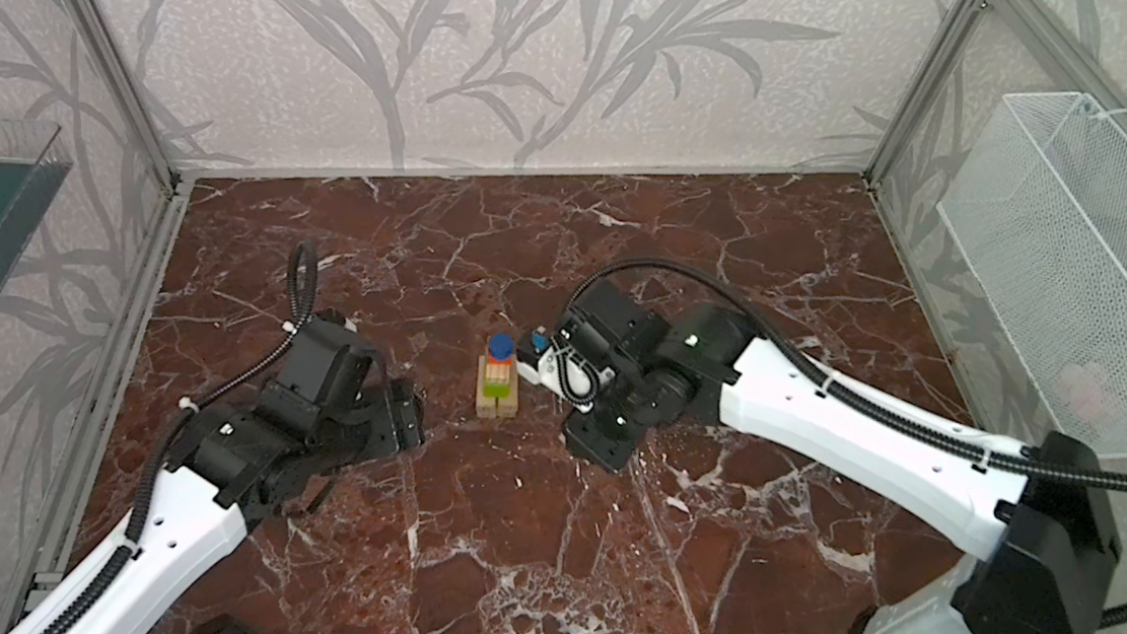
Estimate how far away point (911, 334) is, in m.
1.054
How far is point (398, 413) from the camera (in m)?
0.705
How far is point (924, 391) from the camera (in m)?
0.993
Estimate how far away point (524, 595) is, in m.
0.828
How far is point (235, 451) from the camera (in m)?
0.523
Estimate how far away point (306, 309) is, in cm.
59.9
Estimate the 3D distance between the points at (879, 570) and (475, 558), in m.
0.459
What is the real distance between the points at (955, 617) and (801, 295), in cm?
62.4
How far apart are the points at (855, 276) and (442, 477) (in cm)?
67.8
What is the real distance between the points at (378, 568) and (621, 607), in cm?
27.3
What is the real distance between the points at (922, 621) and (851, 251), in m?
0.680
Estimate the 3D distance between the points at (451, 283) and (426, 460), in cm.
27.3
